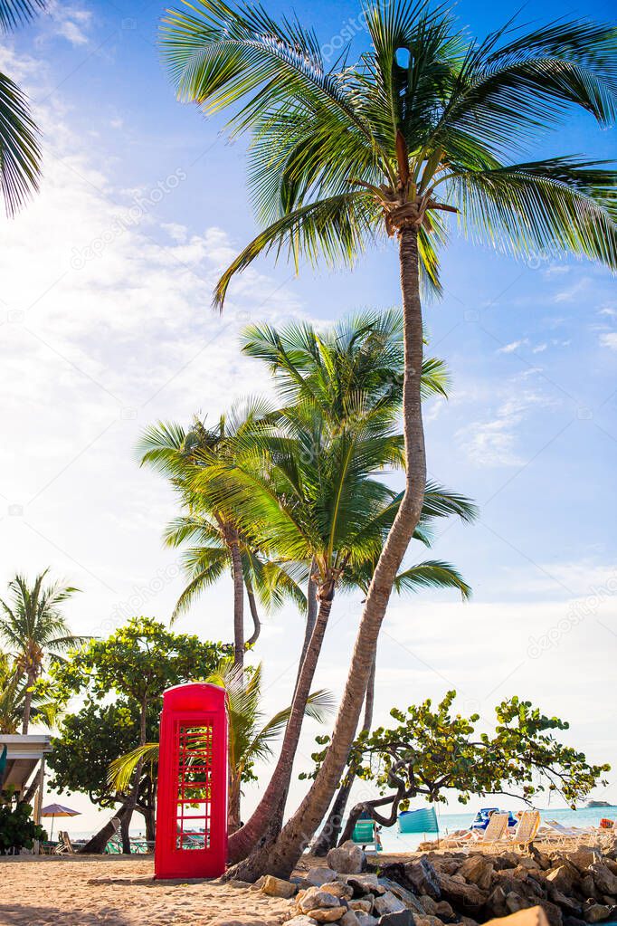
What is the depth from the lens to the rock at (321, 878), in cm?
853.1
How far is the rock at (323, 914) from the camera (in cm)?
685.2
